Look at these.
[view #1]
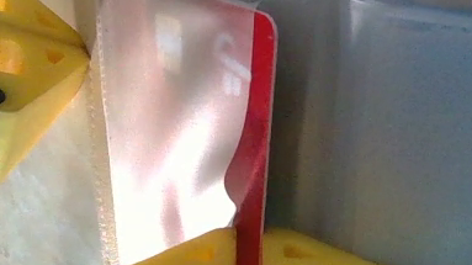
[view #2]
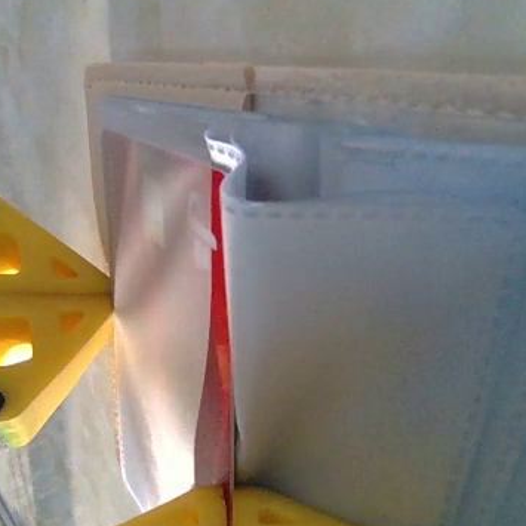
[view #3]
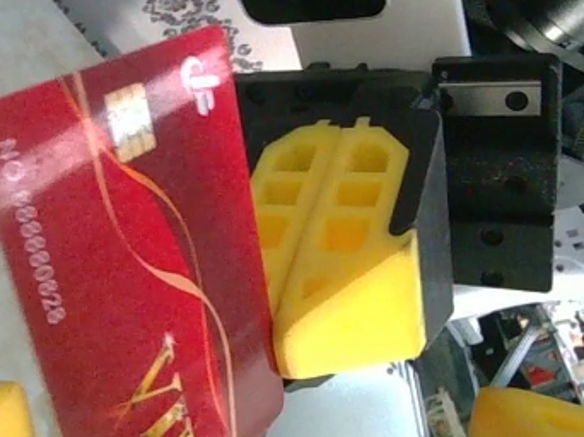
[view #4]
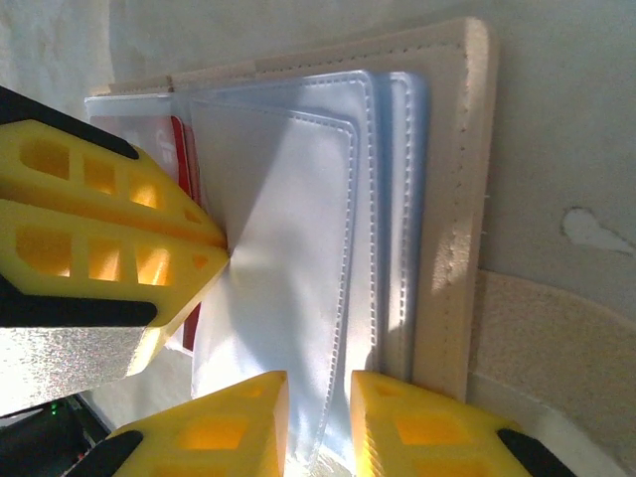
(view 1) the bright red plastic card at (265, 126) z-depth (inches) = 3
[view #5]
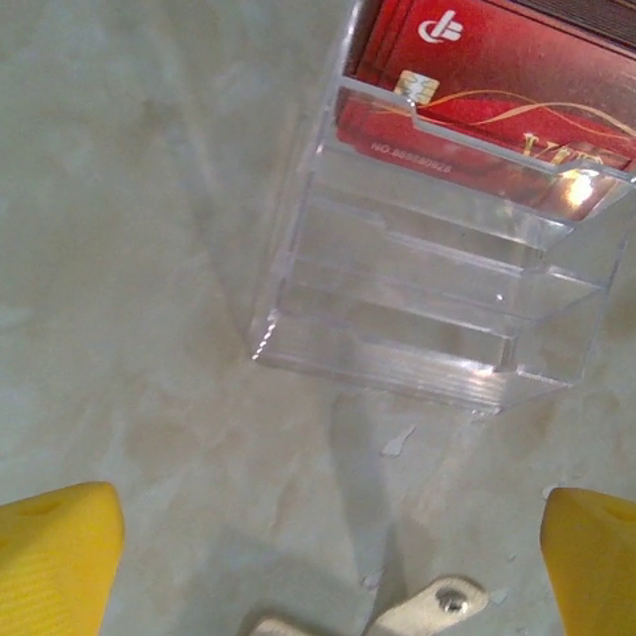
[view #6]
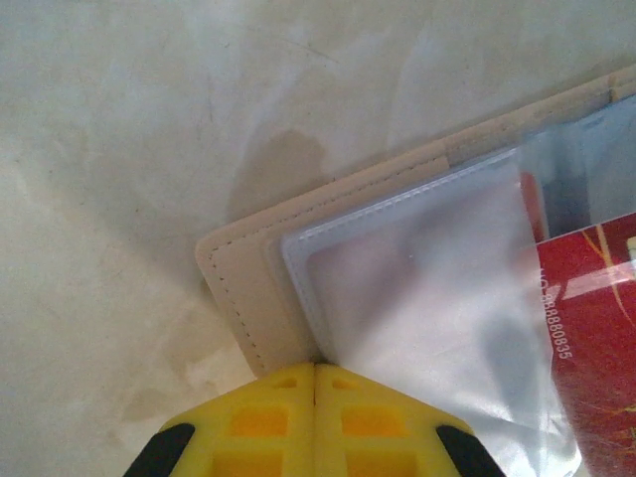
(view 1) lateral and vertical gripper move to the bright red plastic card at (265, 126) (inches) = 0 to the right, then 1 up
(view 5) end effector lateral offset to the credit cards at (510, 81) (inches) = 2 to the right
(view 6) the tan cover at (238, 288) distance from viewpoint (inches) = 3
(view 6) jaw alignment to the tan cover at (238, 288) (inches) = 1 to the left, then 1 up
